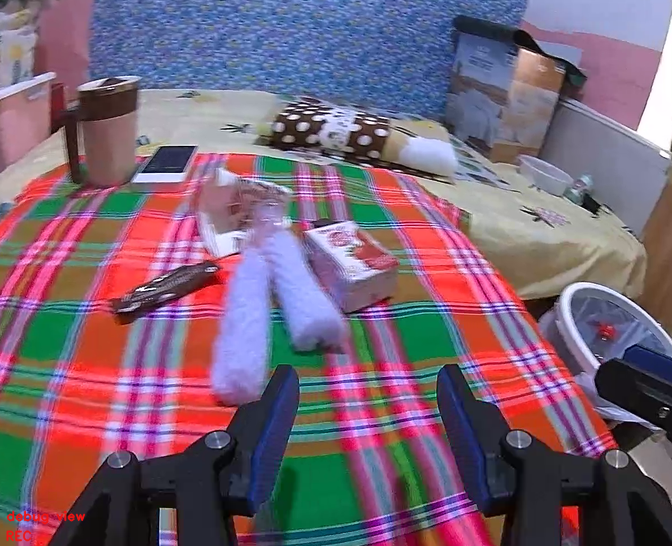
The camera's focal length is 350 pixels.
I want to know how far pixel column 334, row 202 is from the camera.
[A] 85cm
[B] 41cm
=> [B] 41cm
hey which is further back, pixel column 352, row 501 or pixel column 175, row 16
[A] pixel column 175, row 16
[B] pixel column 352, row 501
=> [A] pixel column 175, row 16
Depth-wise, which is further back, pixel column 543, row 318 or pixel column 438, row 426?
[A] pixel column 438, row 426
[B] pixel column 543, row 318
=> [B] pixel column 543, row 318
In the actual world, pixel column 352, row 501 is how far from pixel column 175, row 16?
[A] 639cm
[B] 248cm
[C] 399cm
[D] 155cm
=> [D] 155cm
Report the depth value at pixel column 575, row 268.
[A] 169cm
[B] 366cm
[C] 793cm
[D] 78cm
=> [D] 78cm
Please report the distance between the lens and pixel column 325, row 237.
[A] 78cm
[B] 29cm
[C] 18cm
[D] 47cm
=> [B] 29cm
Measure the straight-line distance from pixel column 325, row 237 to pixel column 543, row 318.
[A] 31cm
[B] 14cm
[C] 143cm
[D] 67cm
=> [A] 31cm
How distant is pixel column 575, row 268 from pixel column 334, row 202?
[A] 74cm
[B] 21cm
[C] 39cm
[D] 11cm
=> [A] 74cm
